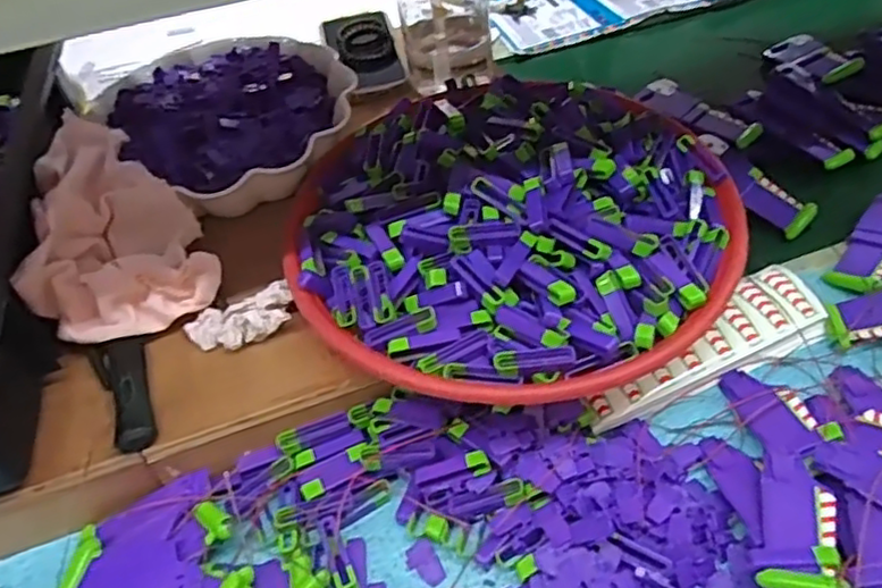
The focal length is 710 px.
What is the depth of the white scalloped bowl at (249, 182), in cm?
60.3
